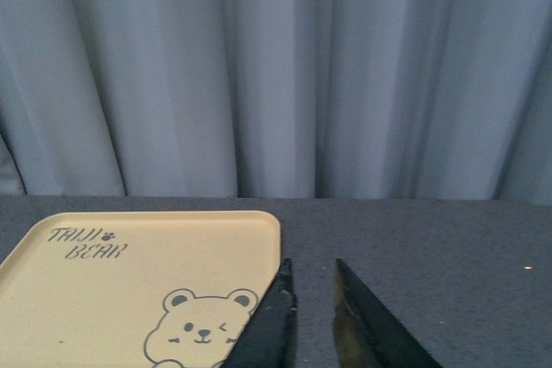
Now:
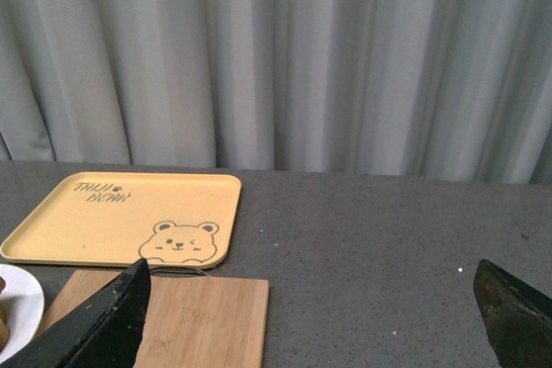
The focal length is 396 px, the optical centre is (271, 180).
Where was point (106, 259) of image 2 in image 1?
[95, 367]
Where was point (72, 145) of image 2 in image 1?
[46, 175]
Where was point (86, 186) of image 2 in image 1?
[65, 233]
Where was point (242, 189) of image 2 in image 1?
[282, 231]
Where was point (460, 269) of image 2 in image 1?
out of view
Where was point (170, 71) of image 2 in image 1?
[176, 72]
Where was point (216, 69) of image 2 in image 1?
[237, 67]
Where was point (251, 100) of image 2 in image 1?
[288, 108]
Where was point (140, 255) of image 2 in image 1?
[147, 356]
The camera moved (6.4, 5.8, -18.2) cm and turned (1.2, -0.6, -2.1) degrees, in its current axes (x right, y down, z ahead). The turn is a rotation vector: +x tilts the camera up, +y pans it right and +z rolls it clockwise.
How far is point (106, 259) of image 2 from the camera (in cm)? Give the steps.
Same point in image 1: (95, 367)
Lens distortion: small
Without the rotation = (95, 367) rotated by (-1.2, 0.6, 2.1) degrees = (91, 370)
Shift in y = 370 - 259 = 111 px
Pixels from centre = 370 - 180 = 190 px
Depth = (focal length * move down - pixels from centre * move ahead) / shift = (396 * 5.8 - 190 * (-18.2)) / 111 = (2296.8 - (-3458)) / 111 = 5754.8 / 111 = 51.8 cm
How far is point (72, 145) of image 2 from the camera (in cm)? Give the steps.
Same point in image 1: (46, 175)
Lens distortion: small
Without the rotation = (46, 175) rotated by (-1.2, 0.6, 2.1) degrees = (52, 175)
Shift in y = 175 - 145 = 30 px
Pixels from centre = 175 - 180 = -5 px
Depth = (focal length * move down - pixels from centre * move ahead) / shift = (396 * 5.8 - (-5) * (-18.2)) / 30 = (2296.8 - 91) / 30 = 2205.8 / 30 = 73.5 cm
